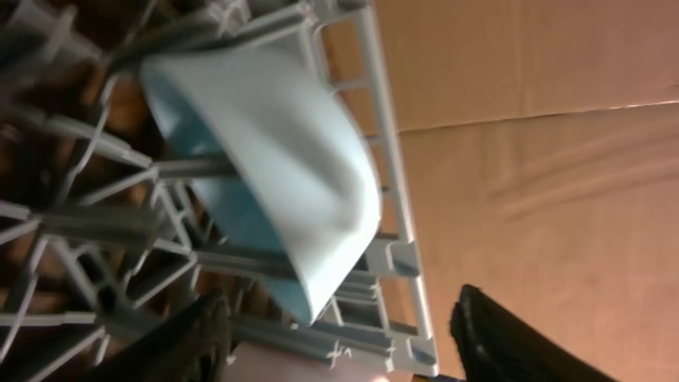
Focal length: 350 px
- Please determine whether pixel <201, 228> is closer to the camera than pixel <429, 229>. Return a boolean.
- True
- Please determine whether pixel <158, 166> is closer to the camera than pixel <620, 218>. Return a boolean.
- True
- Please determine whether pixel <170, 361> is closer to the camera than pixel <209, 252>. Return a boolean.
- True
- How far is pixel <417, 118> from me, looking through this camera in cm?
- Depth: 35 centimetres.
